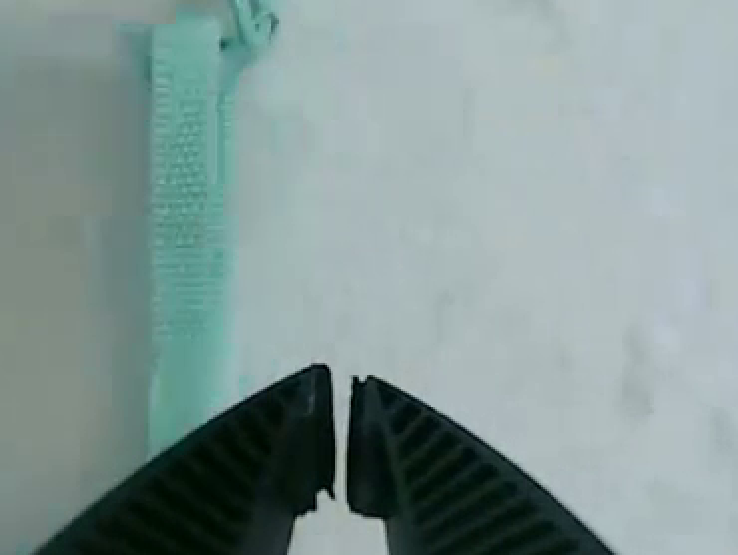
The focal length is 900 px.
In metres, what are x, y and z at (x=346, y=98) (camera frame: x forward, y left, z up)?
(0.159, 0.004, 0.032)

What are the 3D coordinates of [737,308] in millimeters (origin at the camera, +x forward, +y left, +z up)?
(162, -66, -6)

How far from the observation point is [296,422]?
120 mm

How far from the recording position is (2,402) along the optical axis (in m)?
0.168

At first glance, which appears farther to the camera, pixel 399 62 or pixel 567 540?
pixel 399 62

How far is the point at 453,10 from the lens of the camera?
6.16 inches

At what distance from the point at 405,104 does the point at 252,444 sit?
71mm

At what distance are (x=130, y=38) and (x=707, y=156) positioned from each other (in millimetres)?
104

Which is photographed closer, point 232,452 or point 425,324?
point 232,452

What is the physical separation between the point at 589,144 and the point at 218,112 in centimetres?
6.6

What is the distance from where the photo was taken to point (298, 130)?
16.0 centimetres

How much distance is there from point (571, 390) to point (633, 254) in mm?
27

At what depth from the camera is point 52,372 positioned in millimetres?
167

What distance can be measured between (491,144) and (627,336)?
43 millimetres

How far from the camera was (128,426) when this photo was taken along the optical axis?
0.169 metres

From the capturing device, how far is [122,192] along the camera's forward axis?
0.534ft

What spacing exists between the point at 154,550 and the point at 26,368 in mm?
83

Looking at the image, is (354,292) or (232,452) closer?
(232,452)

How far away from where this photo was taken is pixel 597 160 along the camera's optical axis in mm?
159

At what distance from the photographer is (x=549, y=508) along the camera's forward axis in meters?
0.102

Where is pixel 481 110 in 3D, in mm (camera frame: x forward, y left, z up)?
(158, -20, 30)
